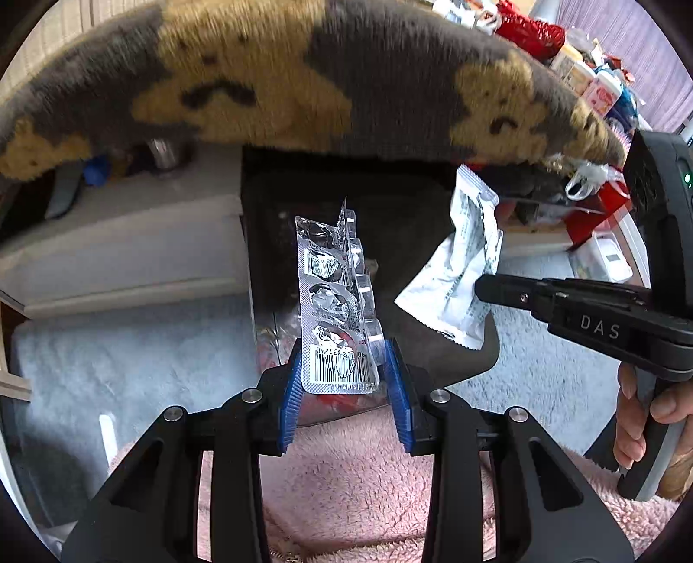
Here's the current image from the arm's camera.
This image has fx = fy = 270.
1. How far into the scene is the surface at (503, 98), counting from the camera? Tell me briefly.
130 millimeters.
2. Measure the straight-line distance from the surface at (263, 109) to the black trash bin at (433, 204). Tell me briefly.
Approximately 177 millimeters.
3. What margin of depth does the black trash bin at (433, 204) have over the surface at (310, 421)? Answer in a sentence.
It's 93 millimeters deeper.
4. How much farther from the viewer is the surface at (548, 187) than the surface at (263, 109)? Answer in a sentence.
Depth difference is 262 millimeters.
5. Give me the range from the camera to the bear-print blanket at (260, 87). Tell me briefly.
About 105 millimeters.
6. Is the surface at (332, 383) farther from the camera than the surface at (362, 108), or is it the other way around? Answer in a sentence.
The surface at (362, 108) sits farther back.
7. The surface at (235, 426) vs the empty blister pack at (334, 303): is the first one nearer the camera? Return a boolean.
true
